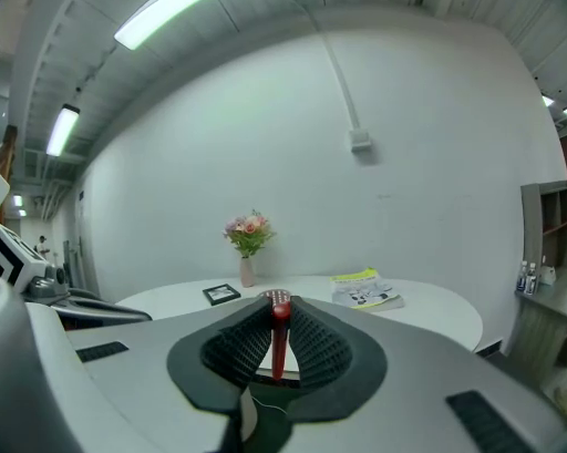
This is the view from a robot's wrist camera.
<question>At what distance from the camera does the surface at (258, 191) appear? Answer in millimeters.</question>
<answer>844 millimeters</answer>
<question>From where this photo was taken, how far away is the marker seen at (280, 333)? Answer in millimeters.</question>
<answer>108 millimeters</answer>
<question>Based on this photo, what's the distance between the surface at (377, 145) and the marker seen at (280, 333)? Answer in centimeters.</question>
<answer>85.7 centimeters</answer>
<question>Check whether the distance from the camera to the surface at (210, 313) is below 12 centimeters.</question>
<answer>yes</answer>
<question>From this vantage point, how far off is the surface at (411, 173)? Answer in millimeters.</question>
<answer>651 millimeters</answer>
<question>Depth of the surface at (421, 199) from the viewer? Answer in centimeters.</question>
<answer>64.7 centimeters</answer>
